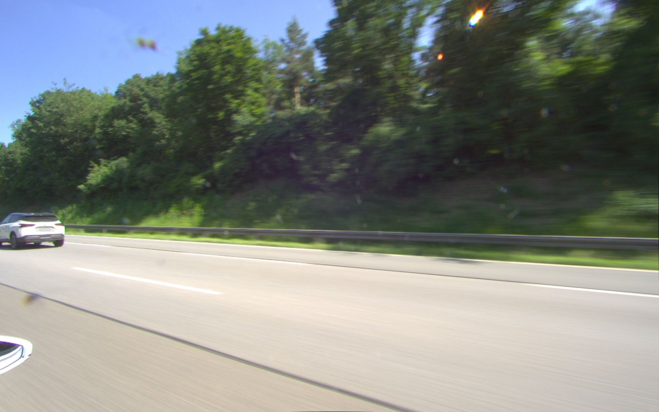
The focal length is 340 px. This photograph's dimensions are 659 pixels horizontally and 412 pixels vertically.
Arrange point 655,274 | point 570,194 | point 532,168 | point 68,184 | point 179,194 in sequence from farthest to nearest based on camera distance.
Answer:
point 68,184 → point 179,194 → point 532,168 → point 570,194 → point 655,274

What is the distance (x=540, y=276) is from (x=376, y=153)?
14.1 meters

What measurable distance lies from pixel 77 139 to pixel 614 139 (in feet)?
180

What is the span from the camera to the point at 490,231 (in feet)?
46.5

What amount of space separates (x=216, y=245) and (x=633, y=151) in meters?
18.9

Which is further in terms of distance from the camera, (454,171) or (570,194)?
(454,171)

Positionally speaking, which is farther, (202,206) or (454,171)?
(202,206)

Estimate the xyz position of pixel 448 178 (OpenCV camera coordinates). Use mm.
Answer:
(6877, -1913, 19499)

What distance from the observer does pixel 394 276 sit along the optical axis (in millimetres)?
8180

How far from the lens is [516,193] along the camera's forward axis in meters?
16.2

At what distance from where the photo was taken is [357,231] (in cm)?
1728

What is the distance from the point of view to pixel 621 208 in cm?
1315

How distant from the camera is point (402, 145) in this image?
19.9 metres

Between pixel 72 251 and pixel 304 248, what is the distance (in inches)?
388

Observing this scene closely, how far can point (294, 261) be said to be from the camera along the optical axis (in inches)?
427

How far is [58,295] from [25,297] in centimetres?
60

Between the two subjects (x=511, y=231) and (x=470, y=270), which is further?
(x=511, y=231)

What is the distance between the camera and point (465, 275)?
8.24 meters

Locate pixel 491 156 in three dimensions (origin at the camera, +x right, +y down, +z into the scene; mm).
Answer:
(9850, -3259, 20577)

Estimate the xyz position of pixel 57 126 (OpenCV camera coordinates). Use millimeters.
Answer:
(-35052, -10642, 43375)

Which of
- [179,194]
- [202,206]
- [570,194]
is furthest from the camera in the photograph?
[179,194]

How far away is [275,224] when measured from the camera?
20973mm

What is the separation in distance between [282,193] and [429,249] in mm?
12974
